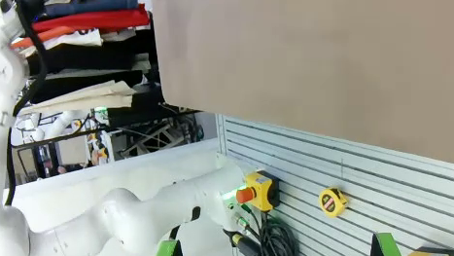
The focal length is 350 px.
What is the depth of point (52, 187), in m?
1.63
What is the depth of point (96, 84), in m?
1.68
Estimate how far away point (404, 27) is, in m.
0.37
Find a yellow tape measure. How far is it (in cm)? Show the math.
Position in the image: (332, 201)
Edge pixels: (323, 190), (340, 212)
Apparent size = sqrt((340 - 323)^2 + (212 - 190)^2) = 28 px
Actual size ≈ 5.9 cm
Distance = focal length * actual size / apparent size = 350 * 5.9 / 28 = 73.8 cm
